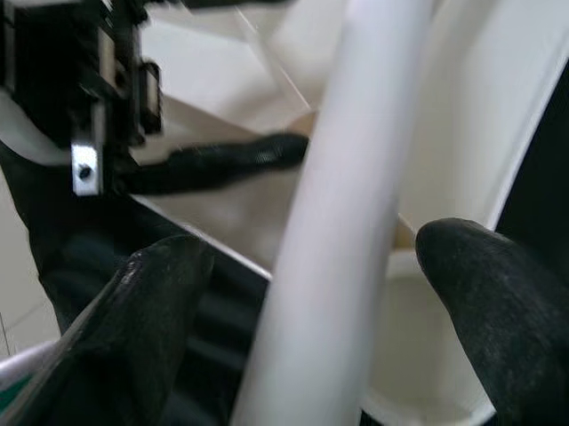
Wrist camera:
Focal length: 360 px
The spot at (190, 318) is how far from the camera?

That's 3.3 inches.

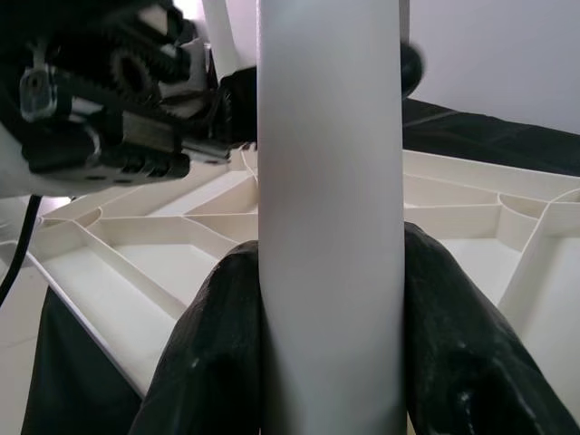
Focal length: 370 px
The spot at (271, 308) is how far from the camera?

That's 2.5 inches.

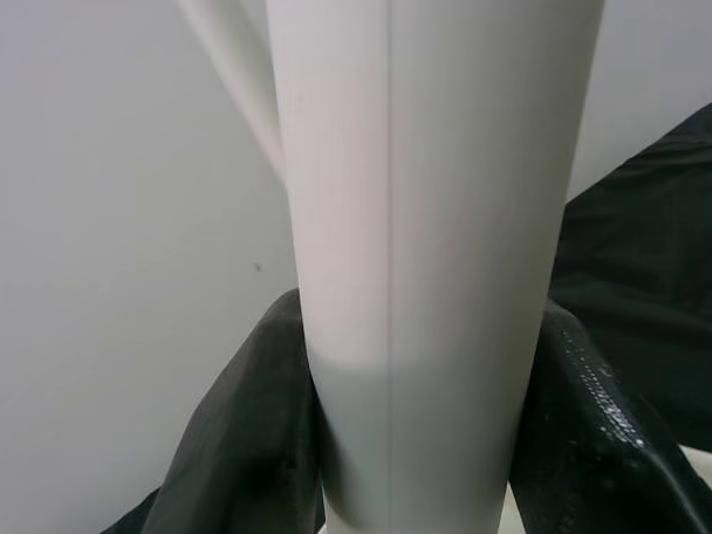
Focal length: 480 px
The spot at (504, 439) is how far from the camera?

That's 2.7 inches.

